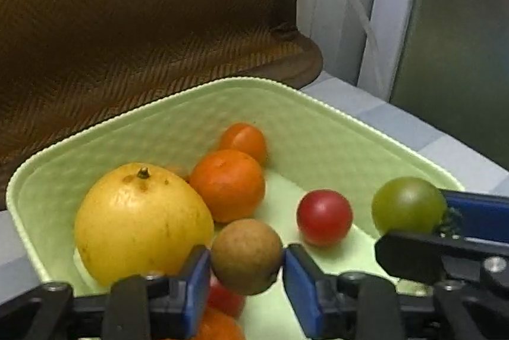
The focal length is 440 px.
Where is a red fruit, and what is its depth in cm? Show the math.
Pixel: (323, 217)
Opposite edges: (296, 218), (352, 218)
Size in the image = 352 - 296 = 56 px
True size ≈ 2.8 cm
Distance = focal length × true size / size in the image = 440 × 2.8 / 56 = 22.0 cm
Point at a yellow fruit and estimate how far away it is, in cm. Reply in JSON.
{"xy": [141, 220], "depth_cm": 17.2}
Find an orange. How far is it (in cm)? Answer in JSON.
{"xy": [227, 179], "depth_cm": 22.0}
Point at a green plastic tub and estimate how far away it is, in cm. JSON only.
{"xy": [319, 147], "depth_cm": 25.1}
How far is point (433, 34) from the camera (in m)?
0.393
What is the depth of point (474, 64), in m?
0.372
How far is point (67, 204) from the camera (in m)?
0.207
